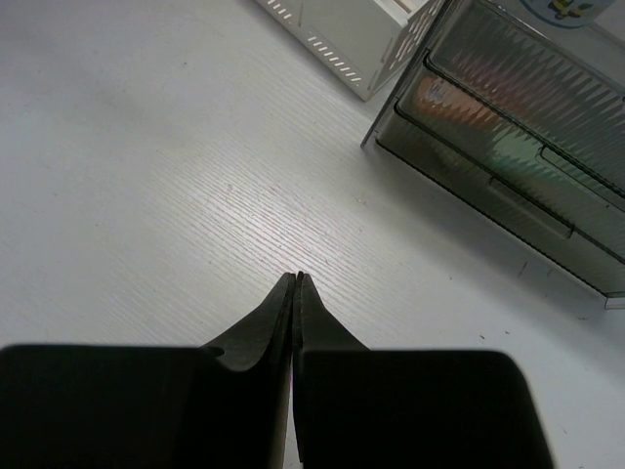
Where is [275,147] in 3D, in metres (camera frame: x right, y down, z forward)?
(-0.030, -0.075, 0.310)

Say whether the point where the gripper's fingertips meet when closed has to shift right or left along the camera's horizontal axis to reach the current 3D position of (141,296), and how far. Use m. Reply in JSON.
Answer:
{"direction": "left", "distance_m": 0.117}

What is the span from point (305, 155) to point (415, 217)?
4.06 inches

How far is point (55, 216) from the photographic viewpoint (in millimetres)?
276

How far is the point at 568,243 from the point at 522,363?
0.100 meters

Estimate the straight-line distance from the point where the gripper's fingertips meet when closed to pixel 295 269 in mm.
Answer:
142

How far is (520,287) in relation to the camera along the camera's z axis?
0.312 metres

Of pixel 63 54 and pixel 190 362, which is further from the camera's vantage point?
pixel 63 54

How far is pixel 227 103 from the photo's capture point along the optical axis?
312 mm

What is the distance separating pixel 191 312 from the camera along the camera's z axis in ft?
0.902

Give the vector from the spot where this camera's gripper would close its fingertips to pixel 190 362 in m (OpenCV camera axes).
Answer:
(-0.004, -0.006, -0.116)

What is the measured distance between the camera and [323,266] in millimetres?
295

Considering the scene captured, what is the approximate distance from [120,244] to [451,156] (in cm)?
24.9

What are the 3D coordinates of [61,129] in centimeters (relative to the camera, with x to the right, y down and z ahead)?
(-19.3, -8.5, 28.9)

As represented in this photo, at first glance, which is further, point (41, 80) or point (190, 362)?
point (41, 80)

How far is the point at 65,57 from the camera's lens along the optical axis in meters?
0.302

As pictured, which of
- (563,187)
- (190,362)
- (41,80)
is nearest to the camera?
(190,362)

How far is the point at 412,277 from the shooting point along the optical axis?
0.302 m

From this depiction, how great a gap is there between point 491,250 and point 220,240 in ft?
0.721

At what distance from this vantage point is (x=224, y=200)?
0.967 ft

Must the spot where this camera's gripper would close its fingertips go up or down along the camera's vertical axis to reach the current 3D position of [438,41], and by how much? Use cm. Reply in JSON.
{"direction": "up", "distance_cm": 12.1}

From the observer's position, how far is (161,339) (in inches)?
10.57

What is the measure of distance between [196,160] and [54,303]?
0.143 m

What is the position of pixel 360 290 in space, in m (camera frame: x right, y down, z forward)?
(0.037, 0.039, 0.295)

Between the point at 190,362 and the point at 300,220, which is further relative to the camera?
the point at 300,220

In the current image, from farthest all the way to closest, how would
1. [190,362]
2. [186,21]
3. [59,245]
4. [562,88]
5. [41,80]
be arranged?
[186,21] → [41,80] → [59,245] → [562,88] → [190,362]

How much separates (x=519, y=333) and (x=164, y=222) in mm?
291
